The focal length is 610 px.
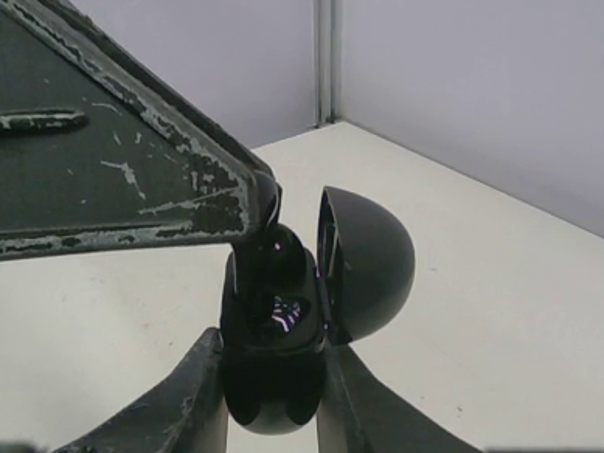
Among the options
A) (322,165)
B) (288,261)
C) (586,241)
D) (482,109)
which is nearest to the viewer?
(288,261)

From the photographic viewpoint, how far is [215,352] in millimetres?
125

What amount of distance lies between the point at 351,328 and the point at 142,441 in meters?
0.057

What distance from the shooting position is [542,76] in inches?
25.93

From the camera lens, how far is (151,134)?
0.106 metres

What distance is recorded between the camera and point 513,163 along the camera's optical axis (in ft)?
2.369

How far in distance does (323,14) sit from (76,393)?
2.145 ft

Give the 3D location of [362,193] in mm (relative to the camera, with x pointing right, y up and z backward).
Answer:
(71, 39, -725)

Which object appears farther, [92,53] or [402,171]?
[402,171]

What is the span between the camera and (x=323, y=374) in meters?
0.122

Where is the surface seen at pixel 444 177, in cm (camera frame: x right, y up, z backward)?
(17.4, 5.9, -75.3)

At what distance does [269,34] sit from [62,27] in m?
0.805

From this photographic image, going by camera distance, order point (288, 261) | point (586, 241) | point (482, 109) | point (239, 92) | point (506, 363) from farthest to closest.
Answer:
point (239, 92), point (482, 109), point (586, 241), point (506, 363), point (288, 261)

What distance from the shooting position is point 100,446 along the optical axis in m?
0.077

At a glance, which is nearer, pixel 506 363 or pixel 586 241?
pixel 506 363

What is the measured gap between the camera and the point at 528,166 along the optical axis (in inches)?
27.74

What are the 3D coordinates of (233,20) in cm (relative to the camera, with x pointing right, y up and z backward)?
(-9.3, 27.6, -83.2)

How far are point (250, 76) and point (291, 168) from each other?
0.183 metres

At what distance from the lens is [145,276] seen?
22.88 inches

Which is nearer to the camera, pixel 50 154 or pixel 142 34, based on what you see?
pixel 50 154

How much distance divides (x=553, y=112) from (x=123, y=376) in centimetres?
51.2

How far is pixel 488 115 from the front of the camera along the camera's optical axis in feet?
2.400

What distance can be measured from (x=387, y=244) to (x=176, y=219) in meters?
0.043
